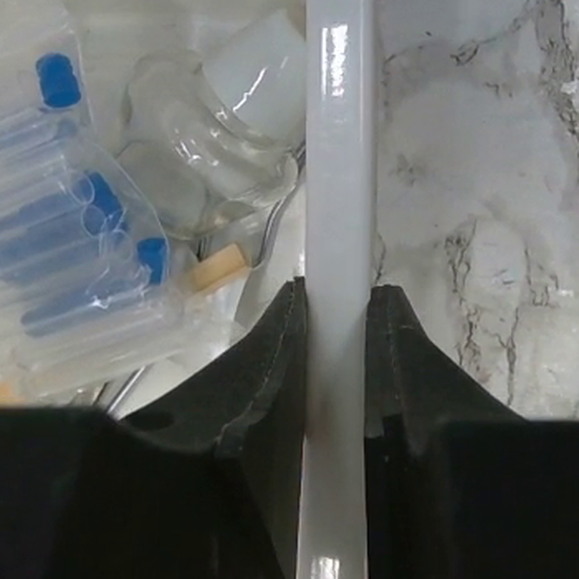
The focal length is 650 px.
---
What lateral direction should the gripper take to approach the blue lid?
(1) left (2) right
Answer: 1
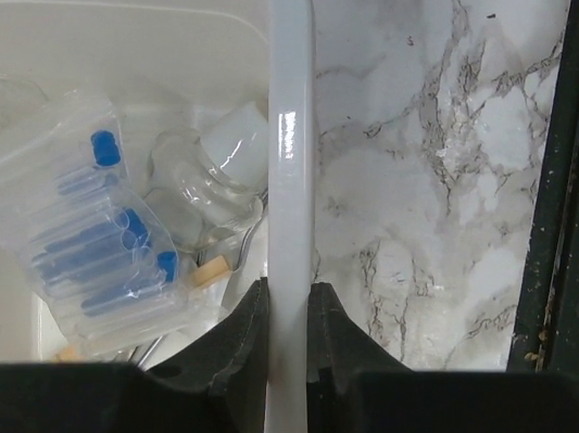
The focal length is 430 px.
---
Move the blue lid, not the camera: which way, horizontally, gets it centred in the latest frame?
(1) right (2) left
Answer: 1
